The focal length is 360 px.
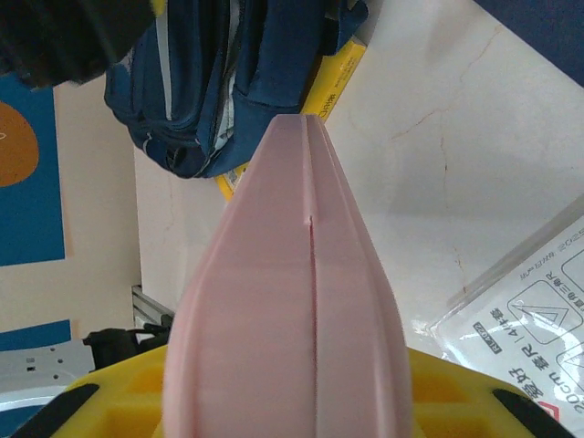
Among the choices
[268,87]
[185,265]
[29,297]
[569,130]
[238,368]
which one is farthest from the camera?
[29,297]

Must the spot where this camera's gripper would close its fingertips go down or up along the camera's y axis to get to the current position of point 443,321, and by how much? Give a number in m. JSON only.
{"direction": "down", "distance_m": 0.029}

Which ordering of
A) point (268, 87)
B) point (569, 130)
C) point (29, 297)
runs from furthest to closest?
point (29, 297) → point (268, 87) → point (569, 130)

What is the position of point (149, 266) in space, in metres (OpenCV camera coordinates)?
(-0.276, 0.094, 0.698)

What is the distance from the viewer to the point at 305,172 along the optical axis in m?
0.08

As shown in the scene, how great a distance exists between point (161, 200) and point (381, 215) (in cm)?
46.8

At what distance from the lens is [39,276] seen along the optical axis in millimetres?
688

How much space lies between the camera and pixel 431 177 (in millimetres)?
220

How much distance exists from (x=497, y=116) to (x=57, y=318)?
81.7 centimetres

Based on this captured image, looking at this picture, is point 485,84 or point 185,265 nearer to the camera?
point 485,84

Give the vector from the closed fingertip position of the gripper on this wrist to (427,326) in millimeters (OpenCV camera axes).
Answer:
(86, 34, 132)

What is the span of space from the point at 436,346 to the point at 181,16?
1.040ft

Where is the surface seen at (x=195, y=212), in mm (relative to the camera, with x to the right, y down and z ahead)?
(-132, -10, 502)

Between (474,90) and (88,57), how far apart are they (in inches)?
8.11

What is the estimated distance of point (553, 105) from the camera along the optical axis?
16.8 cm

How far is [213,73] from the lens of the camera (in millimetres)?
271

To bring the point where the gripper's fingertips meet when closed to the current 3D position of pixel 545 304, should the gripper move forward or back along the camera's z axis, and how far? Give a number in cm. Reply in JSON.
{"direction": "forward", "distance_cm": 7.6}

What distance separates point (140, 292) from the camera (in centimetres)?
76.0

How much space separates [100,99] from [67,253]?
327 mm

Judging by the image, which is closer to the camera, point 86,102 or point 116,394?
point 116,394

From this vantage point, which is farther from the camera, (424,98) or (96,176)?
(96,176)

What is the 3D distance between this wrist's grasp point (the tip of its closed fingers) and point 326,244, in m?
0.04

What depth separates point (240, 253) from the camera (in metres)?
0.06

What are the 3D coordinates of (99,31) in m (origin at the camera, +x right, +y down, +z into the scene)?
(-0.096, -0.094, 0.178)

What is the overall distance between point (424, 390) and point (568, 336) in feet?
0.47

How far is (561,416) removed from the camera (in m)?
0.17

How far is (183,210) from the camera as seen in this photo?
1.759ft
